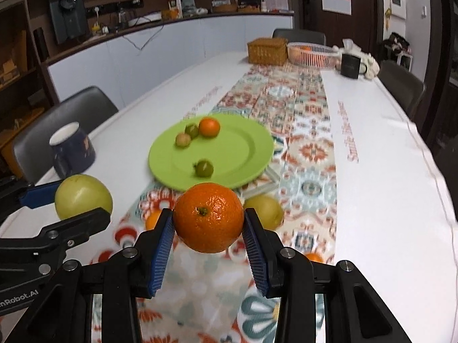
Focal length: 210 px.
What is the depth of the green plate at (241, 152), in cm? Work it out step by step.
Physical size ≈ 21.5 cm
Opposite edges: (149, 154), (273, 149)
Size in the image = sqrt((273 - 149)^2 + (154 - 149)^2) = 124 px
Distance = focal length * physical size / size in the image = 210 * 21.5 / 124 = 36.4 cm
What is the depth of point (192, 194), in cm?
10.7
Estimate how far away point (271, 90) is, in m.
0.573
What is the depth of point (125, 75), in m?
1.128
